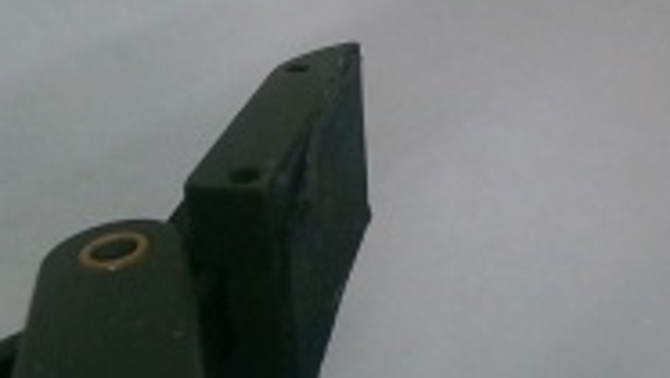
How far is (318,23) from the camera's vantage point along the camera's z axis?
167mm

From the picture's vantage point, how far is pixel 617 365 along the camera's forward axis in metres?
0.163

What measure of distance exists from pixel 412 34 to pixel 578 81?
45 mm

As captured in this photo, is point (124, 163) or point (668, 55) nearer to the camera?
point (124, 163)

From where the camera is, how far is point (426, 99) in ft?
0.557

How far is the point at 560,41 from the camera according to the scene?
0.616 feet

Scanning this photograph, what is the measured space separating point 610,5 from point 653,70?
0.021 metres

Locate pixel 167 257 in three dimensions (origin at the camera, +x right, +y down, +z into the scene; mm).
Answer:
(-14, 6, 73)

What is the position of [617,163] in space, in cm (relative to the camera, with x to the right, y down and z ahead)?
(6.8, -0.6, 18.1)

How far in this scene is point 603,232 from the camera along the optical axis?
17.3 cm

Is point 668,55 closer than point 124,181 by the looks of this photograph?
No

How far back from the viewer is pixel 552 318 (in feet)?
0.531

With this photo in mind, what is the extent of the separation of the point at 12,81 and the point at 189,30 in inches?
1.24

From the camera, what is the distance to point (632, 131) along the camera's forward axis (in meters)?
0.186

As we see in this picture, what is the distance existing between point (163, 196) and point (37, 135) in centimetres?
2.3

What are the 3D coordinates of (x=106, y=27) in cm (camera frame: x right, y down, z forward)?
(-4.1, -3.0, 15.3)

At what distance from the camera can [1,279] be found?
5.31 inches

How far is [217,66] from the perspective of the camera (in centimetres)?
15.7

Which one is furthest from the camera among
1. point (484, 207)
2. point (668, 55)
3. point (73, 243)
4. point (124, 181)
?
point (668, 55)

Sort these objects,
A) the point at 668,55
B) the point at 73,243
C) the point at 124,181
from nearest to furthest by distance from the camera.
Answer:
the point at 73,243 → the point at 124,181 → the point at 668,55

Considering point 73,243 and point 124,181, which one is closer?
point 73,243

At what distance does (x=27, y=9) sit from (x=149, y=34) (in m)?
0.020
